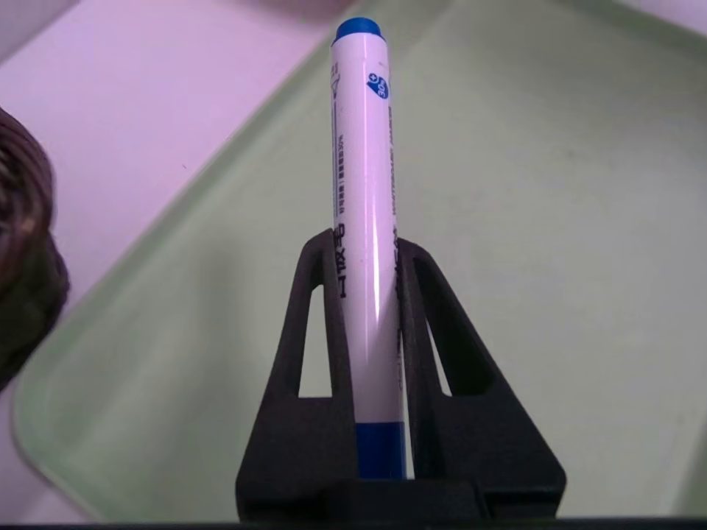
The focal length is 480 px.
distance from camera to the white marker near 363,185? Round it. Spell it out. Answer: twelve centimetres
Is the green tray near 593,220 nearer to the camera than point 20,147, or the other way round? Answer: point 20,147
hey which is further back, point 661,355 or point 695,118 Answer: point 695,118
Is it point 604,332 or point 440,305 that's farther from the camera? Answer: point 604,332
